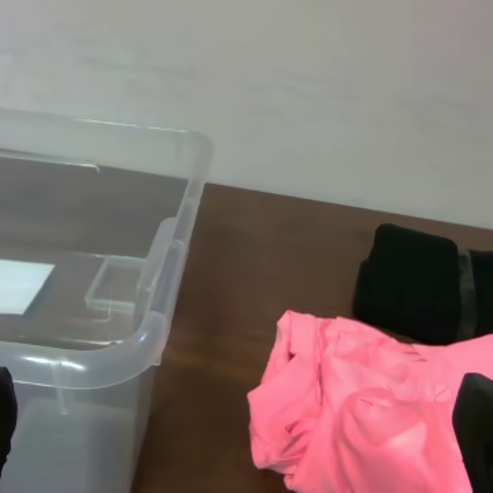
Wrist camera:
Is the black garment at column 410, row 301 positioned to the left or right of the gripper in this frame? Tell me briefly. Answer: Right!
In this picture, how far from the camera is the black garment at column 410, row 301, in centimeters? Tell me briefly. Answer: The depth is 37.8cm.
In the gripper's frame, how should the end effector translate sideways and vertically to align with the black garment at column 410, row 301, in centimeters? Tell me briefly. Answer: It's 14.8cm right and 13.0cm down.
